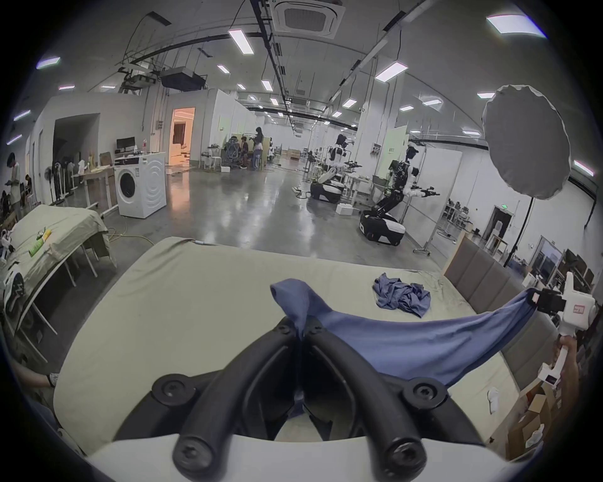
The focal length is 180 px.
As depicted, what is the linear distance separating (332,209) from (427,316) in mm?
2989

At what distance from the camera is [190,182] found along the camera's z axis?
365.5cm

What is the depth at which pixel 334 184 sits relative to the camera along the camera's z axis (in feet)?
14.10

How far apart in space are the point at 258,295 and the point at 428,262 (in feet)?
8.92

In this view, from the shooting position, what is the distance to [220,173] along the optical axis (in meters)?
4.83

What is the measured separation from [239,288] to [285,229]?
5.534ft

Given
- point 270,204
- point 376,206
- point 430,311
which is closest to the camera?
point 430,311

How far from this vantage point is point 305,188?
4466 millimetres

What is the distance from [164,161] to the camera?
1.88m

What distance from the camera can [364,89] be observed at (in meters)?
4.64

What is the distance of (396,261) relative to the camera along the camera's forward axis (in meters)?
2.16

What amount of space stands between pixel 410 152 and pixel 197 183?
434.9 cm

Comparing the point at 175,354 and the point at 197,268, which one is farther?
the point at 197,268

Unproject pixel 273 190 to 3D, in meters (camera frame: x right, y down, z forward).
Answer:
(-0.654, -1.213, 4.037)

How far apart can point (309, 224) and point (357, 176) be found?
68.36 inches

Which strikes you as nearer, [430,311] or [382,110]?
[430,311]

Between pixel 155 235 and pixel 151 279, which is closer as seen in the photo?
pixel 151 279

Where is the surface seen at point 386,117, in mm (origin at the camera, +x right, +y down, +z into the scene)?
(2836, -4129, 4548)

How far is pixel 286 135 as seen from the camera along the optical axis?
20.534 ft

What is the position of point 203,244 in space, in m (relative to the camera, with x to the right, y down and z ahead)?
(-0.538, 0.018, 0.887)

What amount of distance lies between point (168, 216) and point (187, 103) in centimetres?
581.6

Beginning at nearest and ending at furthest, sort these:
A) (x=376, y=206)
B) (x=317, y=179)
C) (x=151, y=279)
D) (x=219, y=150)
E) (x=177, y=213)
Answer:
(x=151, y=279) → (x=177, y=213) → (x=376, y=206) → (x=317, y=179) → (x=219, y=150)

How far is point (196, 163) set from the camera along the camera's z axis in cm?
558.8
